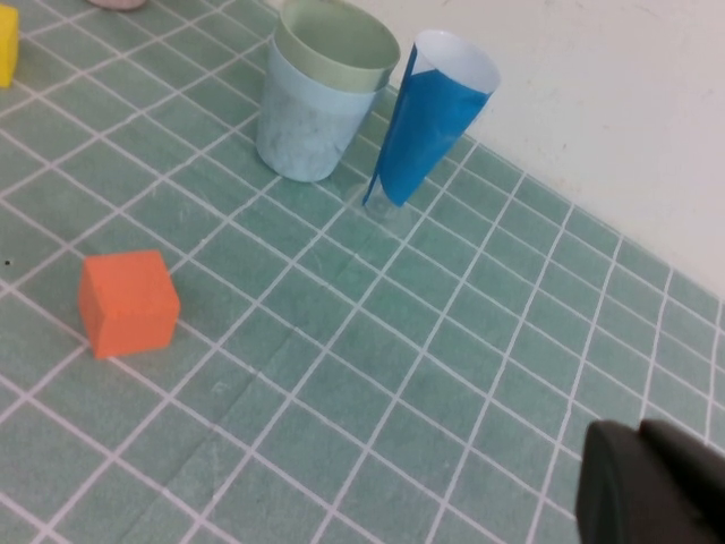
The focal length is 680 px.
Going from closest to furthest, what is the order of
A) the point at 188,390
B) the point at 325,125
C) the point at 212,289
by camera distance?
1. the point at 188,390
2. the point at 212,289
3. the point at 325,125

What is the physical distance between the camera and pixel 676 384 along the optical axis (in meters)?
0.50

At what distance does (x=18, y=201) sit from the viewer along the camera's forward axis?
0.38m

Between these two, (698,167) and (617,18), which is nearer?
(617,18)

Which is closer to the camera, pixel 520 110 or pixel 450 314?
pixel 450 314

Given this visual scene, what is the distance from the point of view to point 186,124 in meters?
0.48

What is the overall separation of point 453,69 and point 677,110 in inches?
8.74

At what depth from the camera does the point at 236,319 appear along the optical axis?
1.268 ft

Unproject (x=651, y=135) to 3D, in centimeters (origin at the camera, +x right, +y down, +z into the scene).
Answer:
(23.9, -11.7, 55.4)

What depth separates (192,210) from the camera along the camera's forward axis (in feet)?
1.40

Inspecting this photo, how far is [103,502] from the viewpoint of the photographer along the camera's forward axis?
298 mm

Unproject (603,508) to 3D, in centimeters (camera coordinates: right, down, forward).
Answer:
(3.6, 3.3, 10.0)

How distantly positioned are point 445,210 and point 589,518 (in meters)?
0.43

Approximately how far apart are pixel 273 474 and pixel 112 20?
37.3cm

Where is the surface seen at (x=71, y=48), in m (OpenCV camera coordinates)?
(-0.197, -0.164, 0.484)

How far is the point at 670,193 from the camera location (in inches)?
22.64

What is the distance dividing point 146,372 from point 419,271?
203 millimetres

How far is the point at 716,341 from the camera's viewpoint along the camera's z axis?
55.5 cm

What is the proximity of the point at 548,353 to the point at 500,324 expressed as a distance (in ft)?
0.13

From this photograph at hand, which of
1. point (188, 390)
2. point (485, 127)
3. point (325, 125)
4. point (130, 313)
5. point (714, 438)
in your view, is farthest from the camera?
point (485, 127)

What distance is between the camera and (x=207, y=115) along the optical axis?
0.49m

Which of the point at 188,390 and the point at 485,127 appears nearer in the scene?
the point at 188,390

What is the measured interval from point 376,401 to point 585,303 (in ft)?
0.71
